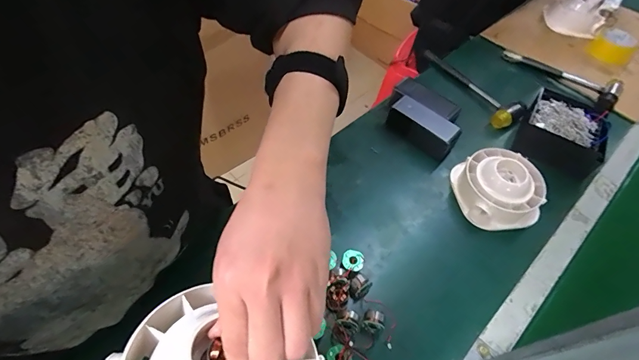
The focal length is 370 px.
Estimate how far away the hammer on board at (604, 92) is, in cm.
83.6
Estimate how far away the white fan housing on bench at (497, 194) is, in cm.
63.0
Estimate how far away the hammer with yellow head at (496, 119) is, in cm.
80.9
